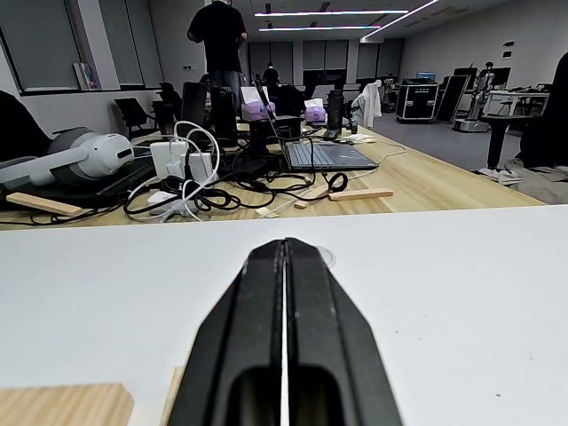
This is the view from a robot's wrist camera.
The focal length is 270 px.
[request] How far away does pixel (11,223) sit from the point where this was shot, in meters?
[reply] About 0.481m
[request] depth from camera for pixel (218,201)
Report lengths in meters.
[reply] About 0.535m
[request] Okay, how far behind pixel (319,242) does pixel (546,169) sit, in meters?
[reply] About 0.853m
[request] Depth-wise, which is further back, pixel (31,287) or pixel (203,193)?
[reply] Pixel (203,193)
